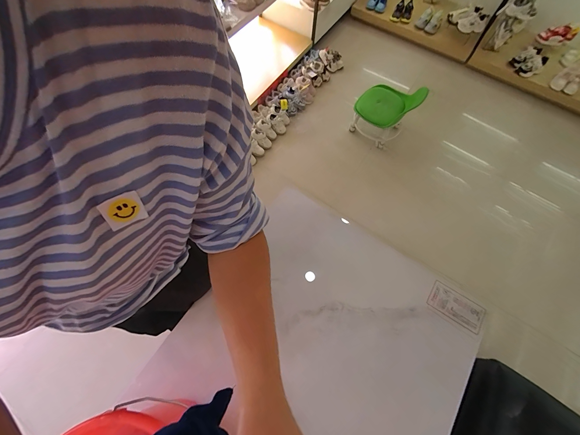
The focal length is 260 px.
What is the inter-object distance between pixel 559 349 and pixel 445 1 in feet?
8.141

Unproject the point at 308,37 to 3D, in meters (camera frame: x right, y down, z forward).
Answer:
(0.132, -1.305, 1.866)

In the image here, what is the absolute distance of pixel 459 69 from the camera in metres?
2.186

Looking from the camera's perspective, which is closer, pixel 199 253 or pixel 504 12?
pixel 199 253

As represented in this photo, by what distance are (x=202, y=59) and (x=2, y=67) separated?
0.344 feet

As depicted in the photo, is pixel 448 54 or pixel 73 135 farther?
pixel 448 54

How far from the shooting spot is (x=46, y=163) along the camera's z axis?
168 mm

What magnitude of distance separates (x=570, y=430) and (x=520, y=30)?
2.406 meters

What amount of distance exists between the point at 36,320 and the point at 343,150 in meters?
1.732

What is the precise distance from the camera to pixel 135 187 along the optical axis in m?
0.207

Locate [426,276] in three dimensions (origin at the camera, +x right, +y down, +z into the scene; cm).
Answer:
(40.4, 17.4, 76.2)

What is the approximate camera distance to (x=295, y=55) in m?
1.927

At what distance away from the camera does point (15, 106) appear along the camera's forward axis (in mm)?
147

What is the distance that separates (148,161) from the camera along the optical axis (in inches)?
7.98

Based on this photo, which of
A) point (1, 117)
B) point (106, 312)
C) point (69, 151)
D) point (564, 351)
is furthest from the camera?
point (564, 351)

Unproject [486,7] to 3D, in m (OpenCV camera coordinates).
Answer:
(1.369, -1.464, 1.792)

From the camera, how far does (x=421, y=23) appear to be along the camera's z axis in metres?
2.009

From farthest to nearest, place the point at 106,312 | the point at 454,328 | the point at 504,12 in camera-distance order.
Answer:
the point at 504,12
the point at 454,328
the point at 106,312

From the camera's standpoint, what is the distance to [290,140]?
177.1 centimetres

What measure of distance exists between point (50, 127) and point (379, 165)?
1.702m

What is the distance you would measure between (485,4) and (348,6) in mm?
999

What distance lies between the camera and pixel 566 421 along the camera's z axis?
0.825m

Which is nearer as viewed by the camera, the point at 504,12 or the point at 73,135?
the point at 73,135
